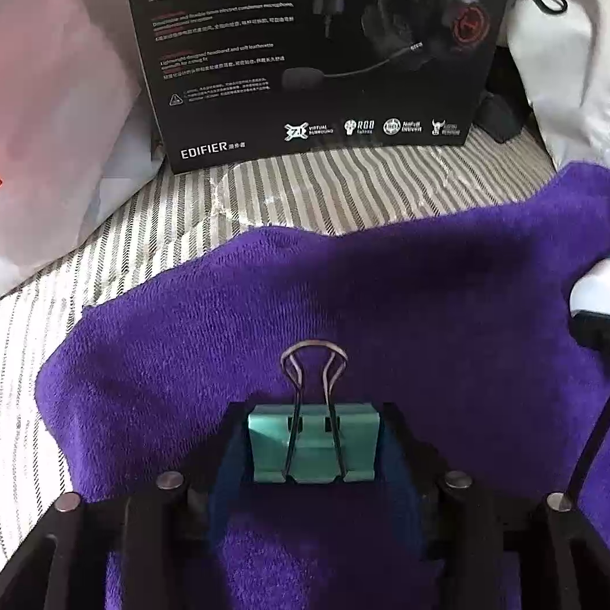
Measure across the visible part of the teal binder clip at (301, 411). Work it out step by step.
True size ≈ 3.9 cm
Endpoints: (251, 411), (376, 411)
Size in the image = 376 - 251 = 125 px
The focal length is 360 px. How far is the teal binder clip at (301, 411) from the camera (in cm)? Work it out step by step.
Distance = focal length * true size / size in the image = 360 * 3.9 / 125 = 11.2 cm
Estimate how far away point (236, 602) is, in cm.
9.2
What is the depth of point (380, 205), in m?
0.191
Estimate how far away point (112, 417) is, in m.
0.100
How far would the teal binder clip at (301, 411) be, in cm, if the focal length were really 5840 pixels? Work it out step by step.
Distance = focal length * true size / size in the image = 5840 * 3.9 / 125 = 182.2 cm
